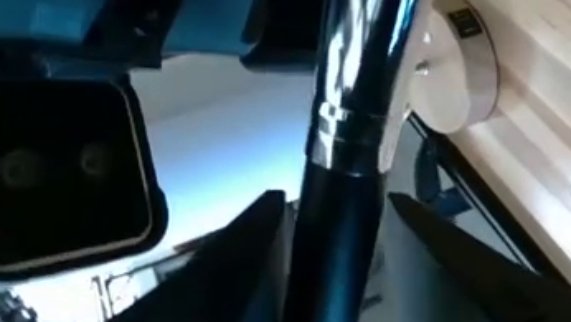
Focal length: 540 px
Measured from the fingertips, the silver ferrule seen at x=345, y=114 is 4.0 centimetres away.
